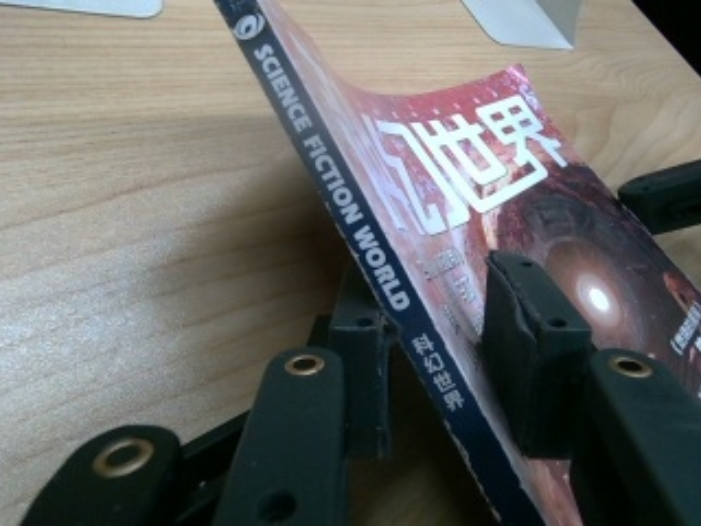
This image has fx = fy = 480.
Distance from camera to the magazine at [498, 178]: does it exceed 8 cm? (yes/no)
Yes
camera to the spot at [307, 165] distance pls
Roughly 7.9 cm
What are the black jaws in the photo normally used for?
They are used for gripping and holding objects.
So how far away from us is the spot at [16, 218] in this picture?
Roughly 10.6 cm
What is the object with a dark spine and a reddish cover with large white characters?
It is a Science Fiction World magazine.
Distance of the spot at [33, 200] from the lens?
Roughly 10.9 cm
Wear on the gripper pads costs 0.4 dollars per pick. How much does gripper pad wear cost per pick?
0.4 dollars
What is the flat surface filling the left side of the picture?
It is a tabletop with a light wood grain.
